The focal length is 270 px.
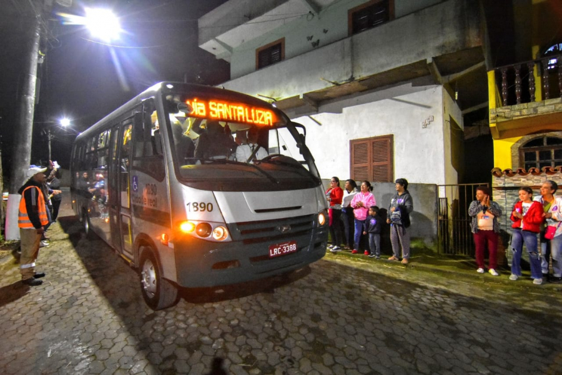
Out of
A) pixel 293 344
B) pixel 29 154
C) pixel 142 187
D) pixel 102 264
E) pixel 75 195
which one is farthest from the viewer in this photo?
pixel 75 195

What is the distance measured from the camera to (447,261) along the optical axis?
6305 mm

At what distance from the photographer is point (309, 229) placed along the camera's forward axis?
3.72m

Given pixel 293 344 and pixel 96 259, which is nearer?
pixel 293 344

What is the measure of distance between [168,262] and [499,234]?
6278 millimetres

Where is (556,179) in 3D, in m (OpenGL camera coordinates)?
(5.35, 0.16, -5.27)

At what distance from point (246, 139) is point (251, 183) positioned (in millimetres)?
1202

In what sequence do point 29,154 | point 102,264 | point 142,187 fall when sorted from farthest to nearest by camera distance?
point 29,154, point 102,264, point 142,187

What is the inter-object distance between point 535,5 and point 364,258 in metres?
9.88

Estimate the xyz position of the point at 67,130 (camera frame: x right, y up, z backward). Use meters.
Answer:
(-19.91, 5.32, -25.23)

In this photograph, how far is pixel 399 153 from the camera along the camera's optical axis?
842 cm

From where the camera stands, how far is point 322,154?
1020 centimetres

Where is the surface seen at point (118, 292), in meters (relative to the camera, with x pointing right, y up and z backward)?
(-2.46, -1.59, -4.09)

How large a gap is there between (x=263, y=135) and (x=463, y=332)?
145 inches

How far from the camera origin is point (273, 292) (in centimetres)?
407

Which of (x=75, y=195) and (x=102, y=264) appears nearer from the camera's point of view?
(x=102, y=264)

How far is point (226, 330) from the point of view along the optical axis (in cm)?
309

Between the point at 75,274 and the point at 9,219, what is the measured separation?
348cm

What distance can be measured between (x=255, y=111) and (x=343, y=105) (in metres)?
6.41

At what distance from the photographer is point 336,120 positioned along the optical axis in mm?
9906

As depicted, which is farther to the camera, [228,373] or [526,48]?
[526,48]

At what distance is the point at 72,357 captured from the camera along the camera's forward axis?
2621mm

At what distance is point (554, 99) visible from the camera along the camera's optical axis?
6.61m
